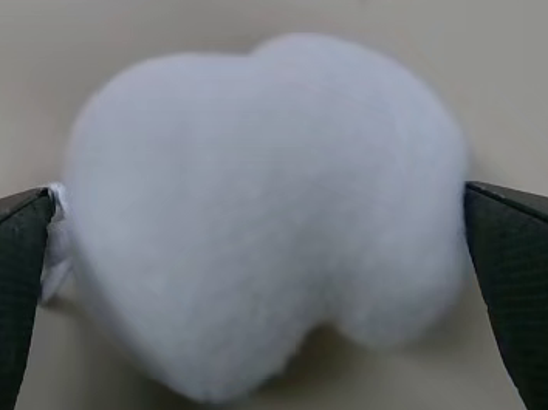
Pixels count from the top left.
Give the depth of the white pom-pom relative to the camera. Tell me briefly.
Estimated at 3 in.
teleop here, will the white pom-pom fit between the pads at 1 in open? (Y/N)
N
